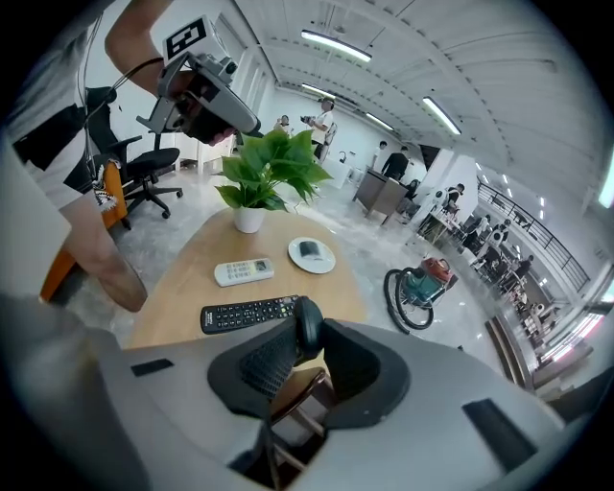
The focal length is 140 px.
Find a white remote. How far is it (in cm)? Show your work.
Pixel: (254, 269)
Opposite edges: (215, 276), (272, 267)
Apparent span = √((272 − 215)² + (276 − 267)²) = 58 px
Actual span ≈ 12.9 cm
Distance from the camera = focal length × actual span / apparent span = 140 × 12.9 / 58 = 31.1 cm
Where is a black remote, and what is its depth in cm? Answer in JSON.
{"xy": [218, 319], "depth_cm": 21.0}
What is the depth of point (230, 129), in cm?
15.0
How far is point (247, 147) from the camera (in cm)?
24.4
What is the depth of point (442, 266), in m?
0.953
